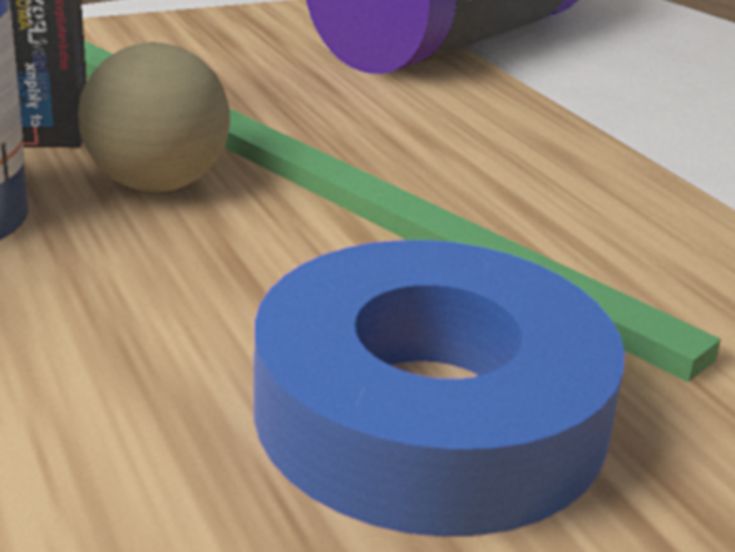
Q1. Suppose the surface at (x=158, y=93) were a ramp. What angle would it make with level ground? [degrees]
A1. approx. 50°

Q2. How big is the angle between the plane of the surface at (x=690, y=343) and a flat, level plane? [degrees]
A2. approx. 0°

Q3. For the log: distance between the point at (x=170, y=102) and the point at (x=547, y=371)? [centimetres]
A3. approx. 12.4 centimetres

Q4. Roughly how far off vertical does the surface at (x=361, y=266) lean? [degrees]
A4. approx. 90°

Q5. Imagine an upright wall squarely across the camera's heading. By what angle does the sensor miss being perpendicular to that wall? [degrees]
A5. approx. 59°

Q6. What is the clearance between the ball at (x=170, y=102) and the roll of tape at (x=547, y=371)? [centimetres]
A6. approx. 6.3 centimetres

